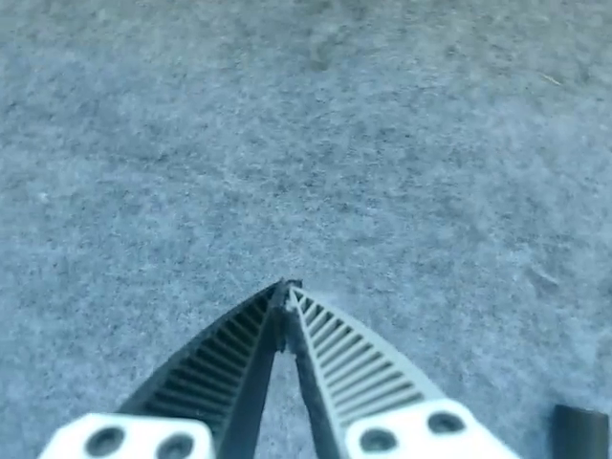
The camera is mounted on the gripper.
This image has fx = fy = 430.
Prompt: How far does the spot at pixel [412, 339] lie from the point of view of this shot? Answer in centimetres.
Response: That's 18.4 cm.

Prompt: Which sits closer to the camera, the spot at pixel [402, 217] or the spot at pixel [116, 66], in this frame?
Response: Looks like the spot at pixel [402, 217].

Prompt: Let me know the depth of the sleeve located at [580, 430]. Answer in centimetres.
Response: Depth: 16.0 cm.

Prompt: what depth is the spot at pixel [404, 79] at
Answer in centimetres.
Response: The spot at pixel [404, 79] sits about 21.8 cm away.

